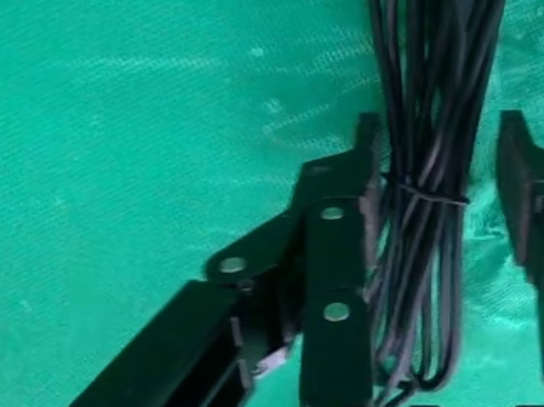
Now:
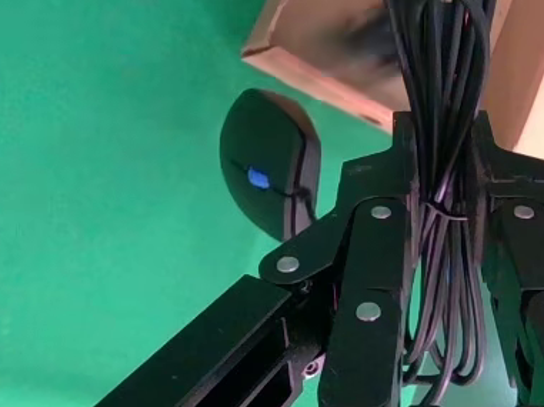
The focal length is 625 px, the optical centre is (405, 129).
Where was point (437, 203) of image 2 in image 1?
moved
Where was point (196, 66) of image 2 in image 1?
out of view
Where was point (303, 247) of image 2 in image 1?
on the gripper
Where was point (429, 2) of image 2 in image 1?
moved
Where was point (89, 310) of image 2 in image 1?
out of view
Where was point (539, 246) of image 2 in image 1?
on the gripper
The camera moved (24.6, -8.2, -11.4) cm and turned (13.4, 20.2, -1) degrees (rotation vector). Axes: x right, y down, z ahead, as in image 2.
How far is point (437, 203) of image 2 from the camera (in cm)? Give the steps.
Match in image 1: it moved, so can't triangulate
Estimated depth: about 14.8 cm
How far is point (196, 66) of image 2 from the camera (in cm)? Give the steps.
Match in image 1: out of view, so can't triangulate
Estimated depth: about 36.1 cm
